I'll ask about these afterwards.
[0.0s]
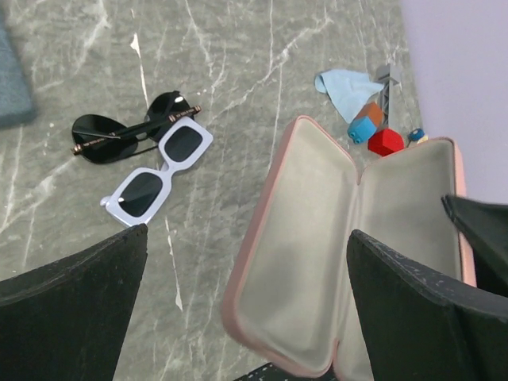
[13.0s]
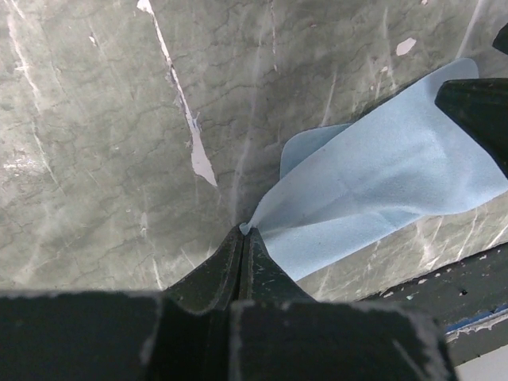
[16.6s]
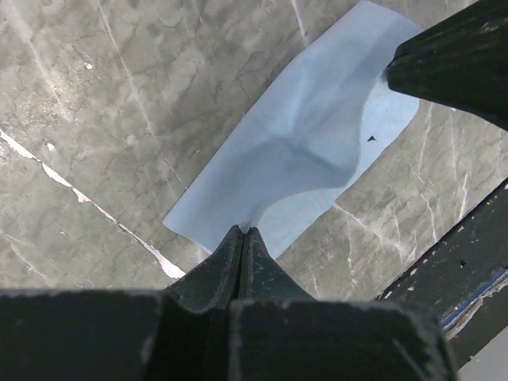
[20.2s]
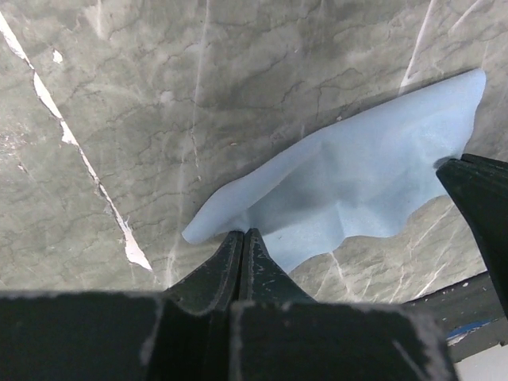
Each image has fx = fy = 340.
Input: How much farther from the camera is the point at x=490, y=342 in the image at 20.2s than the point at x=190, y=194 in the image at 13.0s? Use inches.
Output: 6.1 in
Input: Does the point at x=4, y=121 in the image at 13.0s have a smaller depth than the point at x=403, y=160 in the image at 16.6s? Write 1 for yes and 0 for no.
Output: 1
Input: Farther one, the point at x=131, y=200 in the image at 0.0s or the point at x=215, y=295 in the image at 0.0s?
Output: The point at x=215, y=295 in the image at 0.0s
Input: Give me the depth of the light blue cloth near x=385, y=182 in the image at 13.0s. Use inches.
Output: 5.9 in
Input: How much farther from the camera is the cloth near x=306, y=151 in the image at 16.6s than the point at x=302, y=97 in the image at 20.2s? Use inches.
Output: 1.8 in
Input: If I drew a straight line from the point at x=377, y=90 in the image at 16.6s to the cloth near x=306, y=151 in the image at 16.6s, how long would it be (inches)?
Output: 1.8 in
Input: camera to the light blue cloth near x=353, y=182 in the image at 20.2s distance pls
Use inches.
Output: 5.8 in
